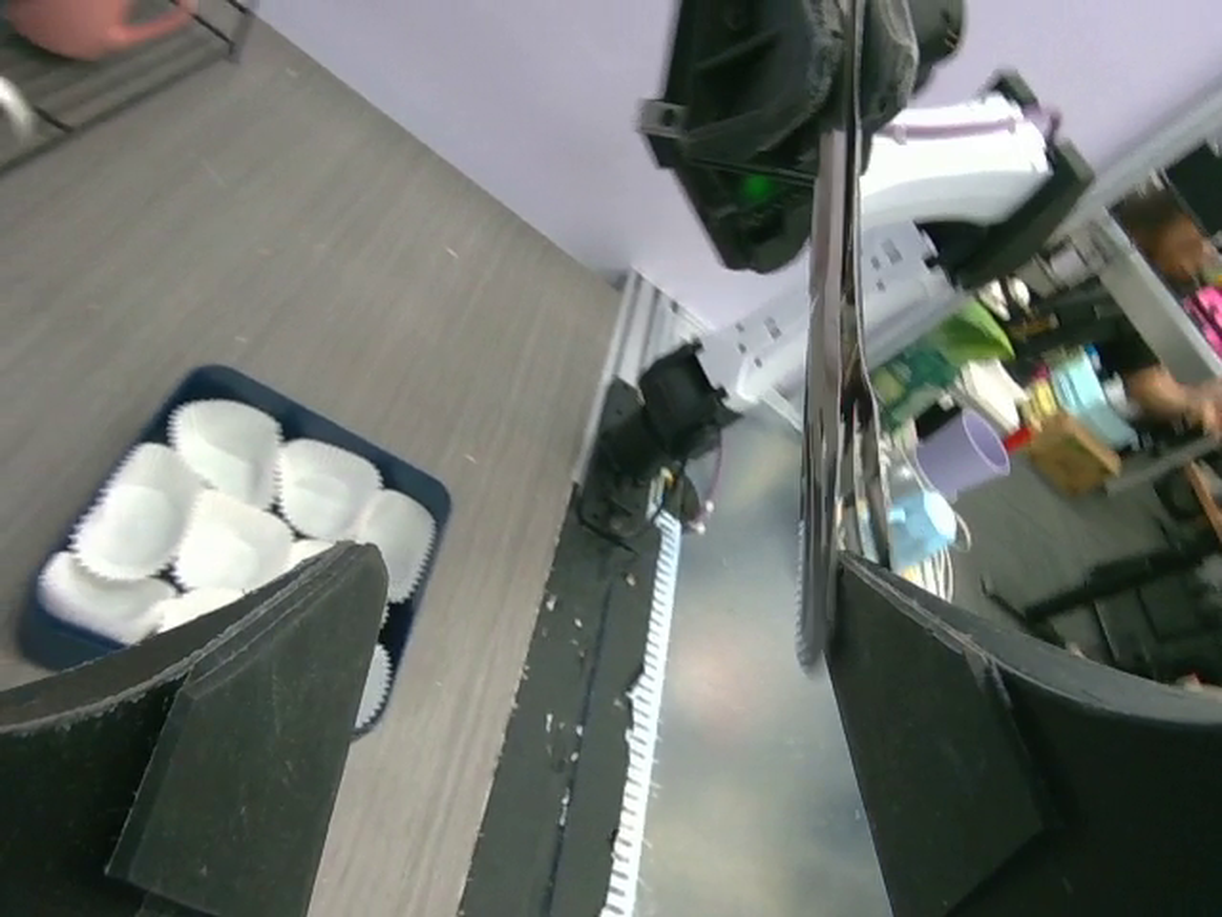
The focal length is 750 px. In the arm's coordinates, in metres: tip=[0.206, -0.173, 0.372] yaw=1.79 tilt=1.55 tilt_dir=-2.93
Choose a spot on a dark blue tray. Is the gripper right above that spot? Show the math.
Dark blue tray: pixel (58, 644)
Spot straight below the gripper: (195, 857)
Error right in the picture ≈ -0.094 m
Error up in the picture ≈ 0.075 m
Picture right, in the arm's axes = (cos(yaw), sin(yaw)) = (cos(1.79), sin(1.79)) = (-0.217, 0.976)
Picture up, in the arm's axes = (-sin(yaw), cos(yaw)) = (-0.976, -0.217)
Move = error right * picture right + error up * picture up = -0.094 * (-0.217, 0.976) + 0.075 * (-0.976, -0.217) = (-0.053, -0.108) m
Goal = tip + move = (0.206, -0.173) + (-0.053, -0.108) = (0.153, -0.281) m
Length of the move = sqrt((-0.053)^2 + (-0.108)^2) = 0.120 m
Lined up (within 0.02 m)? 0.120 >= 0.02, so no
